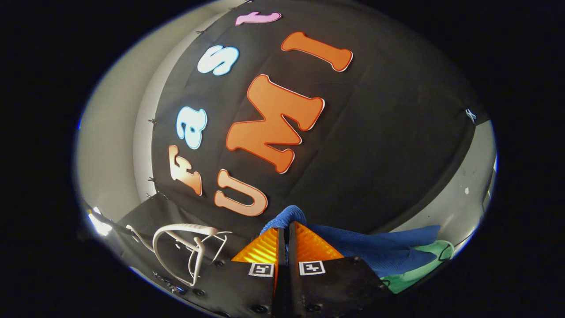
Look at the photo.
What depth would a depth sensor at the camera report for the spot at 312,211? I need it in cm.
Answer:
66.1 cm.
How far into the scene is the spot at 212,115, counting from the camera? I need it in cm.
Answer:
58.3 cm.
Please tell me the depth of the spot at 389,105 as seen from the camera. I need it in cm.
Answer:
43.3 cm.
